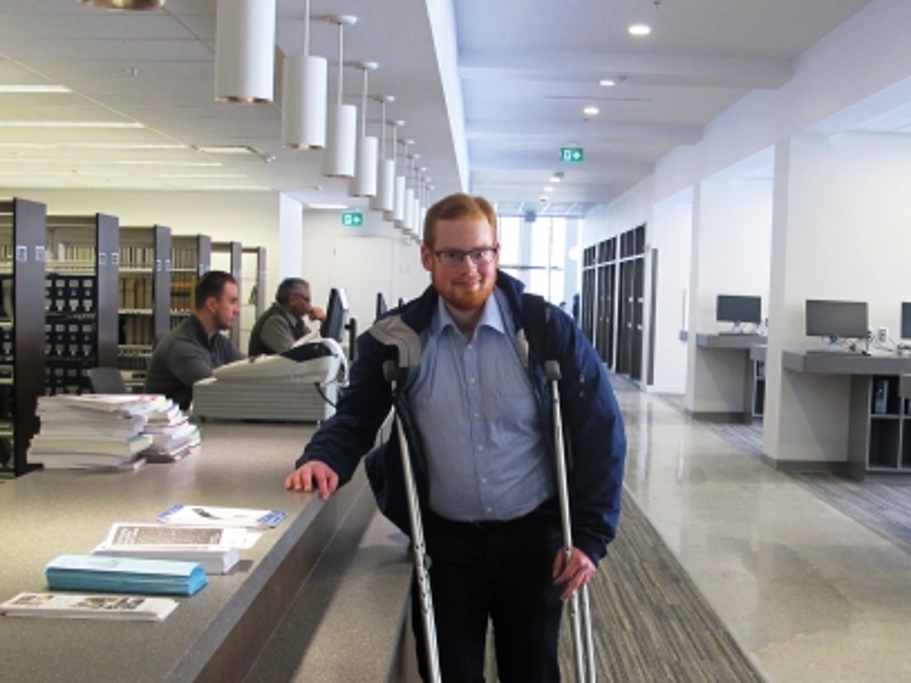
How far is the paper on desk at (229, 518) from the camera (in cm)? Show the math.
Edges: (160, 513), (282, 519)
Physical size ≈ 26.9 cm
Apparent size = √((282 - 160)² + (519 - 513)²) = 122 px
Focal length ≈ 1200 px
Distance from the camera = focal length · physical size / apparent size = 1200 · 26.9 / 122 = 264.6 cm
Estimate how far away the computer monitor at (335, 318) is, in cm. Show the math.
Edges: (341, 289), (329, 338)
Physical size ≈ 31.1 cm
Apparent size = √((341 - 329)² + (338 - 289)²) = 50 px
Distance from the camera = focal length · physical size / apparent size = 1200 · 31.1 / 50 = 746.4 cm
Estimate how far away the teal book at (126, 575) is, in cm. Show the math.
Edges: (44, 571), (207, 579)
Physical size ≈ 27.3 cm
Apparent size = √((207 - 44)² + (579 - 571)²) = 163 px
Distance from the camera = focal length · physical size / apparent size = 1200 · 27.3 / 163 = 201.0 cm
